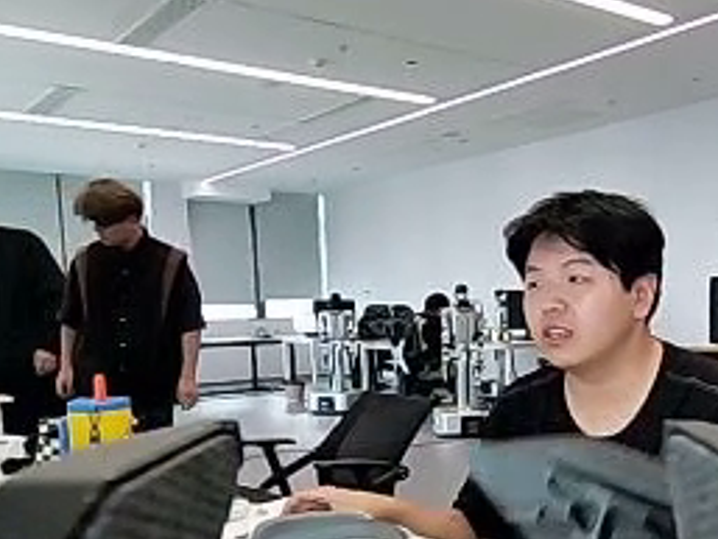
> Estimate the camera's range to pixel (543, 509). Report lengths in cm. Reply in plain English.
The distance between the lens and pixel (543, 509) is 20.0 centimeters.
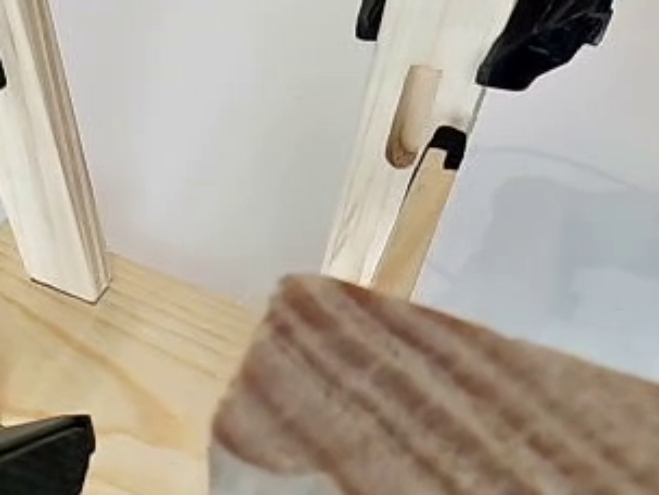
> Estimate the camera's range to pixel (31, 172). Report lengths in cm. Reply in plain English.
The distance between the lens and pixel (31, 172) is 25.9 centimeters.
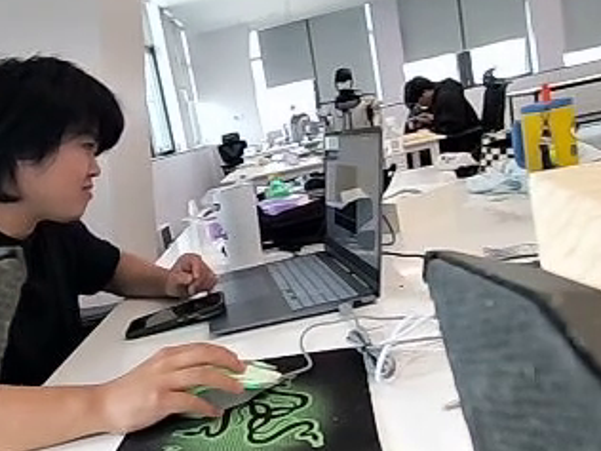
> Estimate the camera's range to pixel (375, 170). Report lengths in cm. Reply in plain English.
The distance between the lens and pixel (375, 170) is 83.2 centimeters.
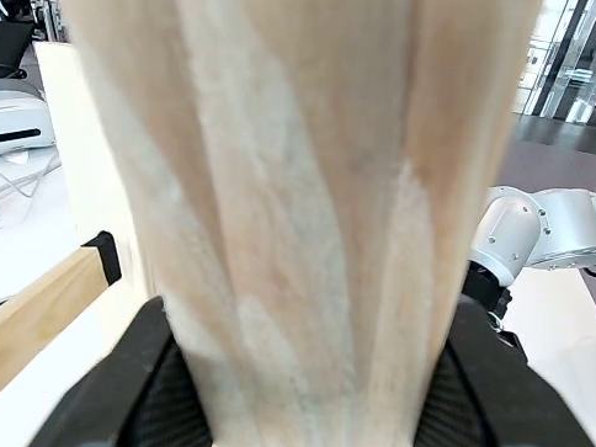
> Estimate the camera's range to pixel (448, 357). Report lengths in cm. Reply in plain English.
The distance between the lens and pixel (448, 357) is 6.0 centimeters.
